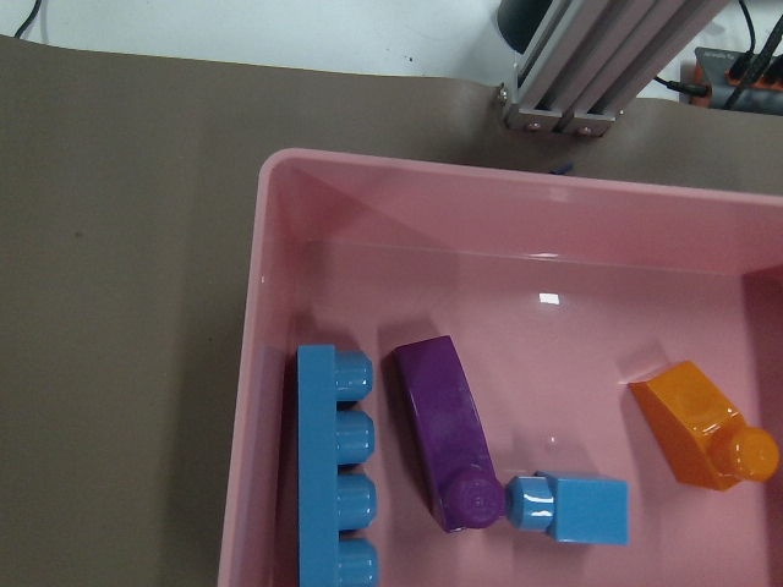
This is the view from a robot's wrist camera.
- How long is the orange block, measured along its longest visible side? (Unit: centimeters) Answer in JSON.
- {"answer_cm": 6.5}
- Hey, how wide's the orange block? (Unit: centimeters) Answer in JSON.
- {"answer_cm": 4.5}
